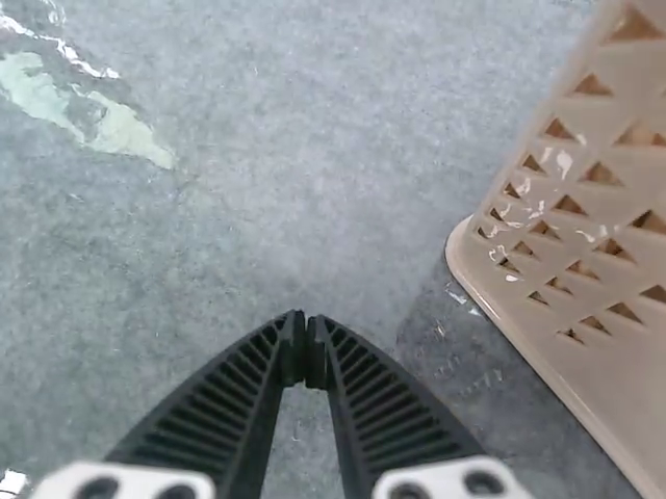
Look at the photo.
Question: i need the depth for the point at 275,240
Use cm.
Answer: 21 cm

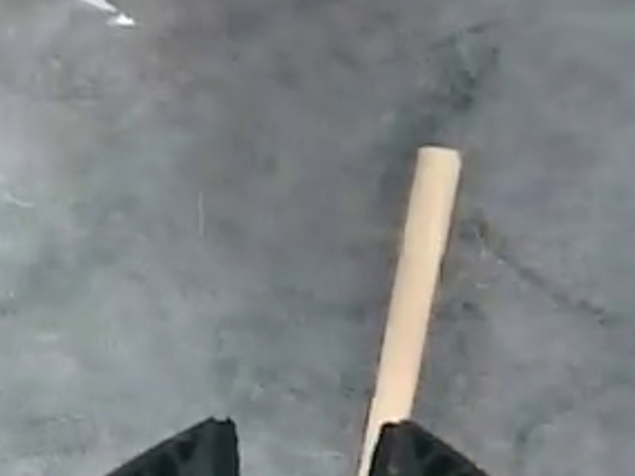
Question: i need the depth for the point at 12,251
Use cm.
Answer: 16 cm

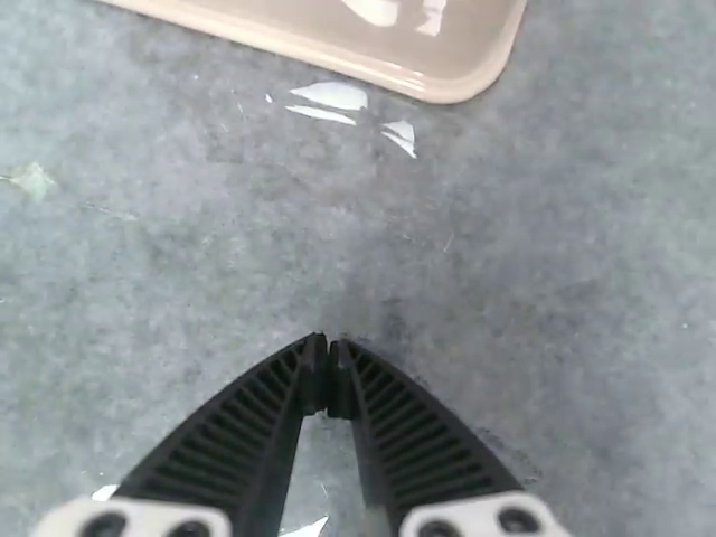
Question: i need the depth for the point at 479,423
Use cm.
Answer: 14 cm

